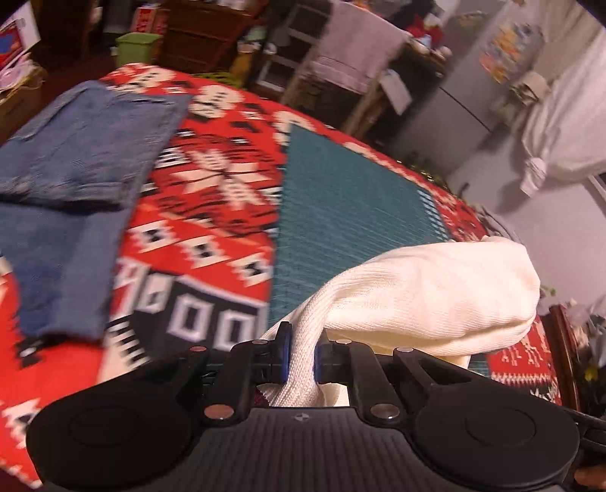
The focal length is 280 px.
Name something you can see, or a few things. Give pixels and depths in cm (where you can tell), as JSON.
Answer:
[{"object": "cutting mat", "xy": [341, 203], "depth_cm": 33.2}, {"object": "blanket", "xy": [212, 196], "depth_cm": 24.6}, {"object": "cream knit garment", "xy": [428, 299]}, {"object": "towel", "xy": [355, 49], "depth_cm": 87.0}, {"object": "green bin", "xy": [136, 47]}]

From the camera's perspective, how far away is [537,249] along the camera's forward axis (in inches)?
42.10

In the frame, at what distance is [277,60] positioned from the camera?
144.7cm

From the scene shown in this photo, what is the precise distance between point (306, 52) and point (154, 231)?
1.791 metres

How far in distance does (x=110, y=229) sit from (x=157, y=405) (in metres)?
0.155

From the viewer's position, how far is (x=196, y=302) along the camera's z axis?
0.187 meters

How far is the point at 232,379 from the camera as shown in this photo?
0.073 meters

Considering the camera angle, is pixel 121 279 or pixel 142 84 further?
pixel 142 84

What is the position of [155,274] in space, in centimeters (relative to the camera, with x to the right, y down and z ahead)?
(-10.6, 0.8, 18.2)

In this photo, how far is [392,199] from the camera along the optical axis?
0.403 metres

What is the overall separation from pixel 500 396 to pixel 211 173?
283mm

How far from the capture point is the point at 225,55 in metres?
1.241

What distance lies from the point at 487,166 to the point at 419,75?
0.722 metres

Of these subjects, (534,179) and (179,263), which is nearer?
(179,263)

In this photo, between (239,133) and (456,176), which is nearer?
(239,133)

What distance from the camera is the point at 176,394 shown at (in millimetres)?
62

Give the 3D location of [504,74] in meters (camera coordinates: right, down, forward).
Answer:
(1.164, -1.096, 1.028)

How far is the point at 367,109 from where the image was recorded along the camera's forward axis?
1.483 m
